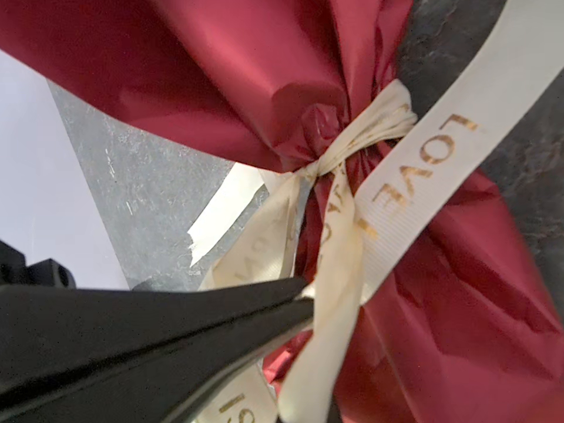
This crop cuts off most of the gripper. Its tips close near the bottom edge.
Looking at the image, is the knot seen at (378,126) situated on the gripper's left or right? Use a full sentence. The knot seen at (378,126) is positioned to the gripper's right.
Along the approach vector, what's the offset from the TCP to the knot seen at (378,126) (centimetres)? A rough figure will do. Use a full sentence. Moving straight along its axis, the tool tip reaches the level of the knot seen at (378,126) after 6 centimeters.
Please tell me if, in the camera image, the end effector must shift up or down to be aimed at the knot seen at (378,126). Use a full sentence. To be aimed dead at the knot seen at (378,126), I should move in my camera view up.
